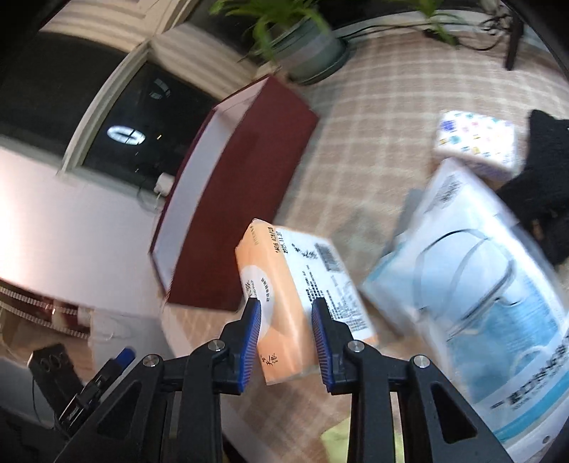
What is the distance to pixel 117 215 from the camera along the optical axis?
414 mm

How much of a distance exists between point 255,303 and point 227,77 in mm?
658

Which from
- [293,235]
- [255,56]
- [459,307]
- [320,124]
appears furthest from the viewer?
[255,56]

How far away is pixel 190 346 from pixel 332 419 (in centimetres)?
30.4

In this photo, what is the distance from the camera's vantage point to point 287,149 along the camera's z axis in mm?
268

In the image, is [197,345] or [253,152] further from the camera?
[197,345]

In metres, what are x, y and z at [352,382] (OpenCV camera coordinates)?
(0.023, 0.047, 0.062)

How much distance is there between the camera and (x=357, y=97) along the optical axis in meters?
0.242

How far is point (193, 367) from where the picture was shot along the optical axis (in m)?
0.062

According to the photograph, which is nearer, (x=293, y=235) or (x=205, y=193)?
(x=293, y=235)

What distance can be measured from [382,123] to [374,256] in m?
0.156

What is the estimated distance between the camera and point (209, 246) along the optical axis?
0.796ft

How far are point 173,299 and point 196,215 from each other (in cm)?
10.2

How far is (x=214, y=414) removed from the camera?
45 millimetres

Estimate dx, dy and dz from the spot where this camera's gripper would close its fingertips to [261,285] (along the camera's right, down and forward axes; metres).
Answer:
(-0.015, -0.012, 0.004)

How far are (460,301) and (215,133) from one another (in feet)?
1.448

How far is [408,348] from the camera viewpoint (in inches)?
5.55

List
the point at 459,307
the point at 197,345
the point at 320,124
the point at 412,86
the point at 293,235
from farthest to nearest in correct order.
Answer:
the point at 197,345
the point at 320,124
the point at 412,86
the point at 293,235
the point at 459,307

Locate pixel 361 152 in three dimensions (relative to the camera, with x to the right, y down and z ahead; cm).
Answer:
(8.6, -10.2, 21.9)

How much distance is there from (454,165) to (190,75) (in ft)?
2.224

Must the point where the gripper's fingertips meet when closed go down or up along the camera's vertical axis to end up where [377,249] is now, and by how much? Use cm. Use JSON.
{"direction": "up", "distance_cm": 3.3}

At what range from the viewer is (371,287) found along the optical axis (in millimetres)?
165

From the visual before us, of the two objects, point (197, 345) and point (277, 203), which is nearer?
point (277, 203)

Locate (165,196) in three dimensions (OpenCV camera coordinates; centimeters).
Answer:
(-29.7, -12.1, 48.2)

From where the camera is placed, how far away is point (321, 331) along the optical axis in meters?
0.090

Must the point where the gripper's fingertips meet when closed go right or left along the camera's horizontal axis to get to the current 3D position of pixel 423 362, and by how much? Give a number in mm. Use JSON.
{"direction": "right", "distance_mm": 49}

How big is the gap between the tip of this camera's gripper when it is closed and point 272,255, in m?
0.032
